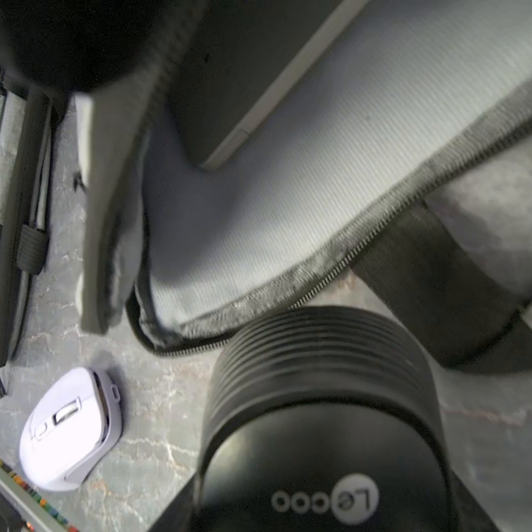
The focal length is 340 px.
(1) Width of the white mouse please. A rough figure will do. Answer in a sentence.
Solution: For the white mouse, the width is 0.06 m.
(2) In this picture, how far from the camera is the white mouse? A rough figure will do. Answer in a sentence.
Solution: The white mouse is at a depth of 0.22 m.
